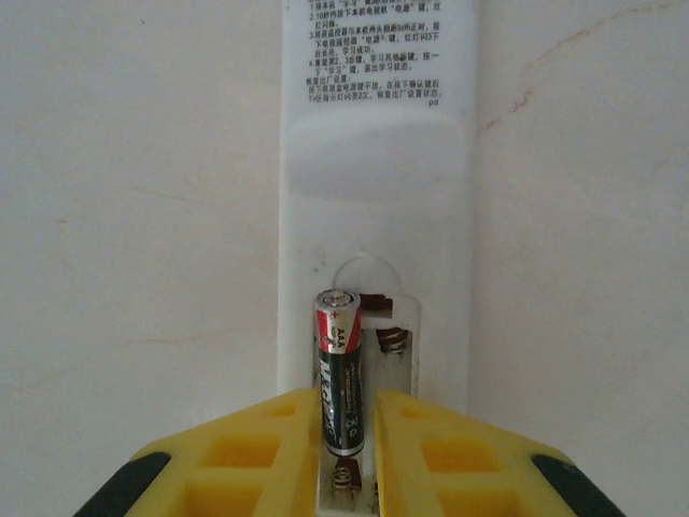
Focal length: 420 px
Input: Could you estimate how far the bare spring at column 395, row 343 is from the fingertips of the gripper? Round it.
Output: 2 cm in a straight line.
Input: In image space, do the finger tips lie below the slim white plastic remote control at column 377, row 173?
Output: Yes.
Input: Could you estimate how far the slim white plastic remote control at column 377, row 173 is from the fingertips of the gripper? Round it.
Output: 5 cm in a straight line.
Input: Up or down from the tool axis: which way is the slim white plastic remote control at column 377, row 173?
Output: Go up.
